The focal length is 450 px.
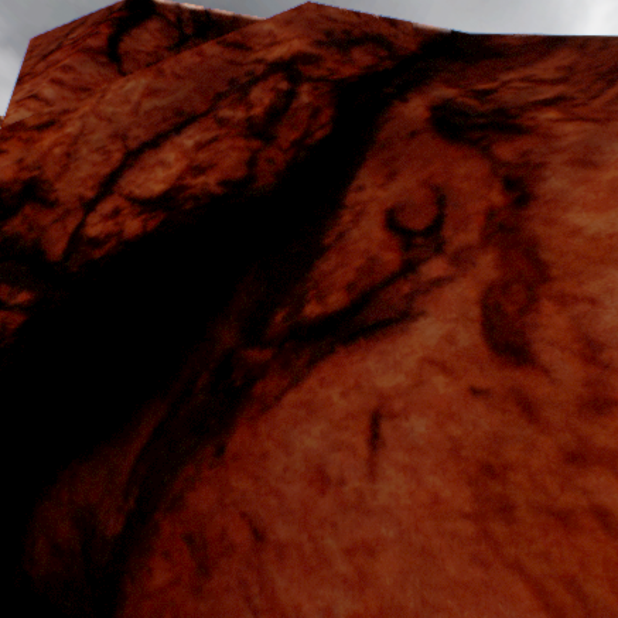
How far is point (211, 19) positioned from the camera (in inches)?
262

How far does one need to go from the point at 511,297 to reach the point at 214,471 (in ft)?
9.83

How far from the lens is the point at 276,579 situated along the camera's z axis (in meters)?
3.36

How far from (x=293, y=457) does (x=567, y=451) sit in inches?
80.8

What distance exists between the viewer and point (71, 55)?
19.8 ft

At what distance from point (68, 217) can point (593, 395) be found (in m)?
5.32

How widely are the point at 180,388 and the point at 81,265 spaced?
1.64 m

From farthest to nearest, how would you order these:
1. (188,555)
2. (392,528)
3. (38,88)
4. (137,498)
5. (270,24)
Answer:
(38,88)
(270,24)
(137,498)
(188,555)
(392,528)

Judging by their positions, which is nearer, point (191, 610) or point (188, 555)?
point (191, 610)

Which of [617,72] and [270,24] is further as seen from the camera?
[270,24]

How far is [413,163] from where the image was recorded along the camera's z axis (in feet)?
14.2

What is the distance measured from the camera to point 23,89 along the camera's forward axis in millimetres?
5925

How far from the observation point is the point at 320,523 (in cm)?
334

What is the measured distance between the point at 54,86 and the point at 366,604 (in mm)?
6455

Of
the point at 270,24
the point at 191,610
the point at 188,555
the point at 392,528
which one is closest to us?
the point at 392,528

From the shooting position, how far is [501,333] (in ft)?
10.3

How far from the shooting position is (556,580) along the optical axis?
2392 millimetres

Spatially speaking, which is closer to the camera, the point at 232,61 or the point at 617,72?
the point at 617,72

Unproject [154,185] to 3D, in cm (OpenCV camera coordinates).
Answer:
(-158, -127, 483)

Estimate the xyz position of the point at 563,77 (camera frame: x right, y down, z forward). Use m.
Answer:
(2.31, -2.09, 4.01)

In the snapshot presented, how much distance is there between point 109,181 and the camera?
5197 mm

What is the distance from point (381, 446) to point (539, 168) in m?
2.51

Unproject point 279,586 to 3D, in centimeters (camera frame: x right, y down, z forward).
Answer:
(-21, 206, 333)
